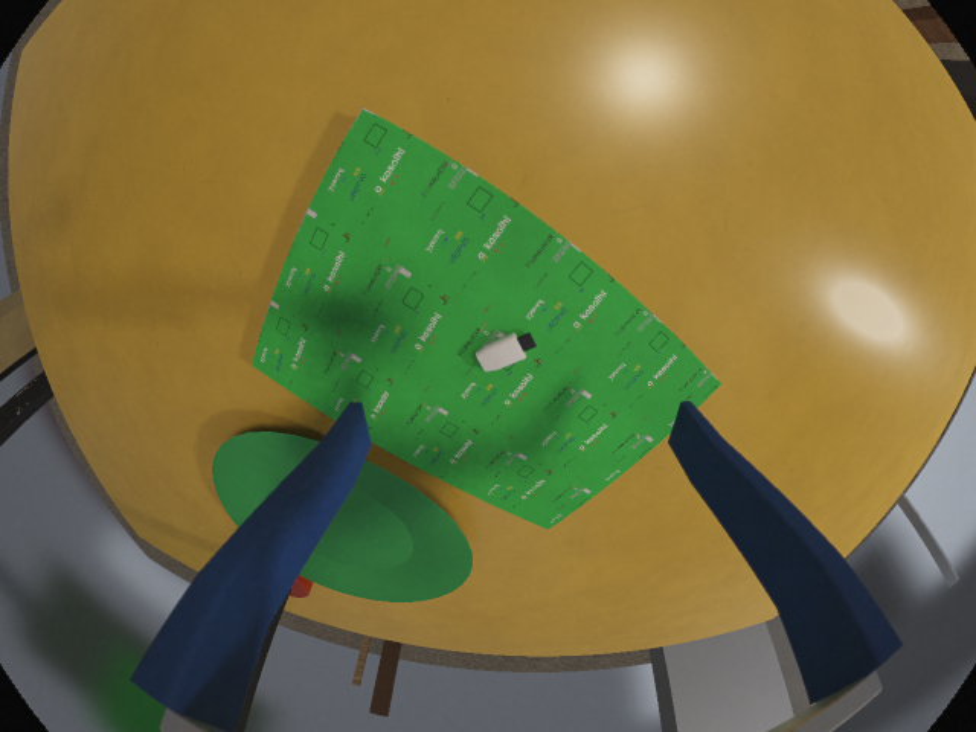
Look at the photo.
(1) What move in the plane perpendicular to the gripper's axis makes the tool tip face the book head-on? No need to be exact. Write numbers in words.
Solution: Left by three centimetres, up by three centimetres
(2) how far ahead along the gripper direction is the spot at pixel [182, 374]
No need to be exact. Write numbers in words.
Solution: Nine centimetres
(3) State whether the plate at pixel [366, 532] appears left or right of the gripper.
Solution: Left
(4) With 5 centimetres more along my pointing direction, would I still be short of the book? Answer yes or no.
Solution: Yes
(5) Are the jaws nearer the plug or the spot at pixel [545, 475]?
Solution: The plug
